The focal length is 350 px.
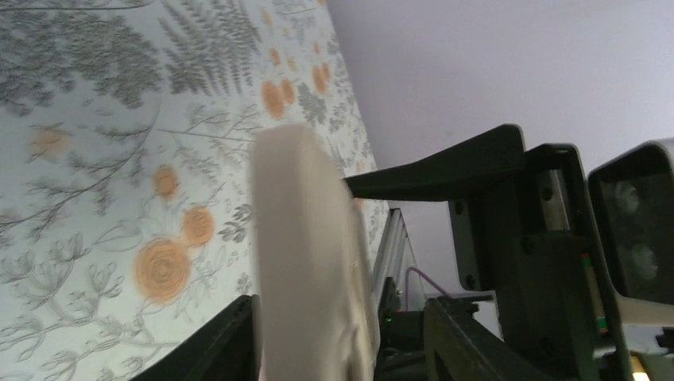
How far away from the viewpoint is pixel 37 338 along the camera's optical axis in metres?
0.148

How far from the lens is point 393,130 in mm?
714

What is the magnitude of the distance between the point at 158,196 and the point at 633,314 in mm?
238

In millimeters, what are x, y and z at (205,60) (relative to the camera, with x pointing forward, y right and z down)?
(277, -108, -104)

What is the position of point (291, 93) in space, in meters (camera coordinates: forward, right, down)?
(0.408, -0.056, -0.114)

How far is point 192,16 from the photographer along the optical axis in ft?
0.890

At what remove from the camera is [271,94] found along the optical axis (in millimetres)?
363

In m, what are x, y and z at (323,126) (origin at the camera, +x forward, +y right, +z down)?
(0.479, -0.021, -0.087)

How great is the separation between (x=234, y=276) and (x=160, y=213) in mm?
80

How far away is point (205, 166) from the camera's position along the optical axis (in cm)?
25.8

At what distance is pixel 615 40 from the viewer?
0.551 metres

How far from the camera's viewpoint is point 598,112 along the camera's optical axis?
0.605 metres

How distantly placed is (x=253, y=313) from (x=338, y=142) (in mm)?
457

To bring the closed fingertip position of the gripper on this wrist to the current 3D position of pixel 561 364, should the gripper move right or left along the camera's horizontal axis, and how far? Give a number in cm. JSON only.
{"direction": "right", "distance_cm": 8.2}

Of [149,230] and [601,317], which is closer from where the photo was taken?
[601,317]

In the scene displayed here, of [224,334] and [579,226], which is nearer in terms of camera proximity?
[224,334]

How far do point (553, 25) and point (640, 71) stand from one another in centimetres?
16.1

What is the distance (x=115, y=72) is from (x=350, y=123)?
0.425 m

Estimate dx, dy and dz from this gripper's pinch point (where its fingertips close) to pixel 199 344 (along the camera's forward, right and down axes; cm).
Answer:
(-3.2, -2.7, -0.6)

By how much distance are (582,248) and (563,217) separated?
0.048ft

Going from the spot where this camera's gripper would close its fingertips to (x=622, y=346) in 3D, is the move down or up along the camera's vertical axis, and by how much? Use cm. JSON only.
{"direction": "down", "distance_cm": 2.4}

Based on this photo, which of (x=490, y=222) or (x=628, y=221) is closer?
(x=628, y=221)

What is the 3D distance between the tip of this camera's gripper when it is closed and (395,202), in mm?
714

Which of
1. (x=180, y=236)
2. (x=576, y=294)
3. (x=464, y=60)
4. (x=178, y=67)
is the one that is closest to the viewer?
(x=576, y=294)

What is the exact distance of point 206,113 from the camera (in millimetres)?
268

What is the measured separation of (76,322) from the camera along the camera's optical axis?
16.2 centimetres

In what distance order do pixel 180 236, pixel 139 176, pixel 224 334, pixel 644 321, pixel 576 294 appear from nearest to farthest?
pixel 224 334
pixel 644 321
pixel 576 294
pixel 139 176
pixel 180 236
